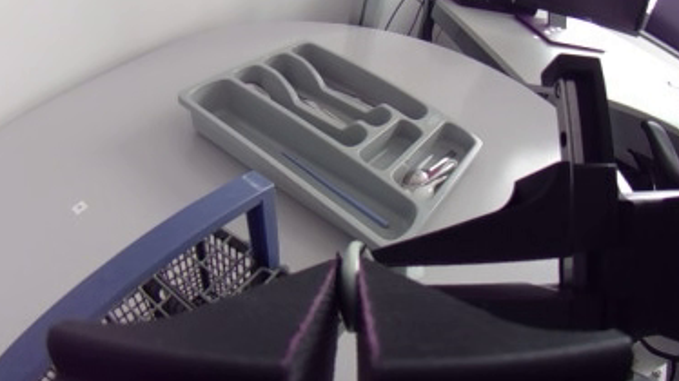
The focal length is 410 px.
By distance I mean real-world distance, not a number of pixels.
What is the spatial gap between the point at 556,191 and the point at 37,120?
689 mm

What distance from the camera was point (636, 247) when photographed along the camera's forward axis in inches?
4.34

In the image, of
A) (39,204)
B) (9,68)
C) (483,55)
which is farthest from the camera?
(483,55)

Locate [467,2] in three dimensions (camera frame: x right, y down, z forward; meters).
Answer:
(0.419, -0.612, 1.202)

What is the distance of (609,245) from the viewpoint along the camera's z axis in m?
0.117

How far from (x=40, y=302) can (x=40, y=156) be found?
24.1 cm

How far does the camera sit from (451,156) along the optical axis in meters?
0.609

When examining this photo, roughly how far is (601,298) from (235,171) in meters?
0.463

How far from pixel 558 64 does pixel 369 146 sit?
40.0cm

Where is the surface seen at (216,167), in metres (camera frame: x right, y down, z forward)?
(-0.160, -0.028, 0.519)

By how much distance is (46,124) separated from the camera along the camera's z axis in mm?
517

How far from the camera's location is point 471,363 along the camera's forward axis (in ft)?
0.129

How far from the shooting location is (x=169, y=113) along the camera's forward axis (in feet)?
1.910

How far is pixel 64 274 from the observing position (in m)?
0.364

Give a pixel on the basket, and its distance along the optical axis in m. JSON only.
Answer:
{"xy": [182, 273], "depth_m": 0.283}

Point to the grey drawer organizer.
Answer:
(320, 120)

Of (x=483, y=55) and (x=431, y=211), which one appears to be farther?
(x=483, y=55)

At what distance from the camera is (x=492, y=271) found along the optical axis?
46.2 cm

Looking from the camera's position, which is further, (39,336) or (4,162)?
(4,162)
